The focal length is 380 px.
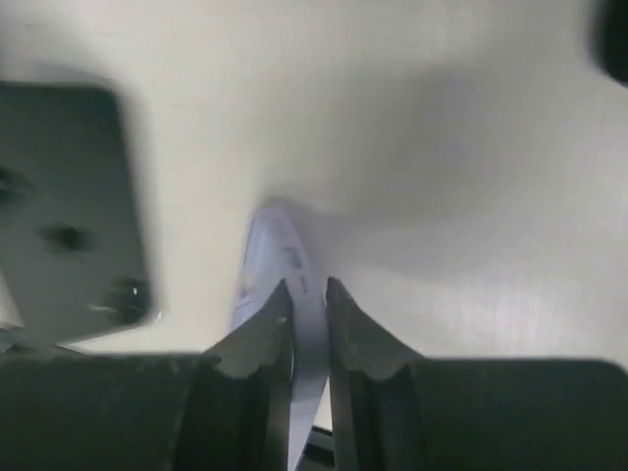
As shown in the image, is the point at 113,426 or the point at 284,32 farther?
the point at 284,32

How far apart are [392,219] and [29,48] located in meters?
0.18

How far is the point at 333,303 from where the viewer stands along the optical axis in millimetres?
113

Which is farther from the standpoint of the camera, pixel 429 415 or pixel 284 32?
pixel 284 32

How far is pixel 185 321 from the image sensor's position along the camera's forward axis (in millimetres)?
238

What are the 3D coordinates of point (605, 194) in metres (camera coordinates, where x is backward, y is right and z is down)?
(-0.112, 0.086, -0.014)

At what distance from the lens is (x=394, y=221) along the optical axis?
144mm

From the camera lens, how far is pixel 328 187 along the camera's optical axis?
0.489 ft

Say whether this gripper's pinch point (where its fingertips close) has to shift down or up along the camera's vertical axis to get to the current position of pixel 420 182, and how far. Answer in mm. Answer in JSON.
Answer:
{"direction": "up", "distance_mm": 38}

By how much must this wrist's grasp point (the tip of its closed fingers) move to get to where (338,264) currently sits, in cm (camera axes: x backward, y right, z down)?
(-1.6, 1.1, -0.7)

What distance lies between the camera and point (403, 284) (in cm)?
15.7

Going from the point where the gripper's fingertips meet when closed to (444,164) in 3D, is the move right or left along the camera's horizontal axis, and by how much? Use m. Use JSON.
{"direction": "right", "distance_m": 0.044}

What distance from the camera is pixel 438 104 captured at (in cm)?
11.9

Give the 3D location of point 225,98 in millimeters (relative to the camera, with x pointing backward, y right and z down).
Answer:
(-148, -35, -55)

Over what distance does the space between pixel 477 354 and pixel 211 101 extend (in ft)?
0.49

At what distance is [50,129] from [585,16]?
0.683 feet

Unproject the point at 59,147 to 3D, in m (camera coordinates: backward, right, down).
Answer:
(-0.182, -0.123, -0.045)

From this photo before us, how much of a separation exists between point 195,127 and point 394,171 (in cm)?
8.6

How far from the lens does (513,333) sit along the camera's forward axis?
147 mm

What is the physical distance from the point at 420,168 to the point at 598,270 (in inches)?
2.61

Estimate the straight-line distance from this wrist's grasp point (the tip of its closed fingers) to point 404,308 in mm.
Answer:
43

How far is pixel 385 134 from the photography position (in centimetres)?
13.0

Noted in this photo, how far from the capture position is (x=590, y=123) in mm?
105

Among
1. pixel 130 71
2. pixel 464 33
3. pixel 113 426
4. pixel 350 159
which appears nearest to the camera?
pixel 113 426

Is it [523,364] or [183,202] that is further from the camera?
[183,202]

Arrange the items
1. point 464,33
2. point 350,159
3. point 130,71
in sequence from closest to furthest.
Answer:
point 464,33 < point 350,159 < point 130,71

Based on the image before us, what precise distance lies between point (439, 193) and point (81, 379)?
0.398 feet
